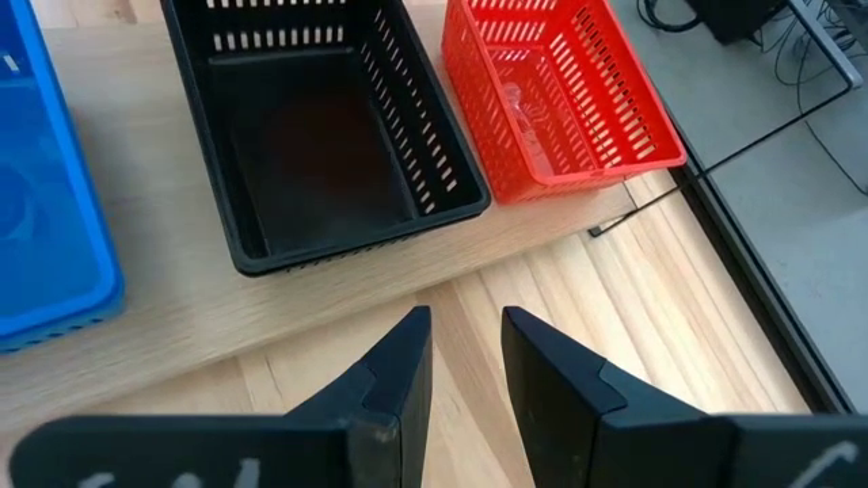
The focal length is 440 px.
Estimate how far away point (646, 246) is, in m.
0.36
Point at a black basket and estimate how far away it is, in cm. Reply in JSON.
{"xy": [312, 136], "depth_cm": 25.4}
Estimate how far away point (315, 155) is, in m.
0.25
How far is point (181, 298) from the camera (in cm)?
20.8
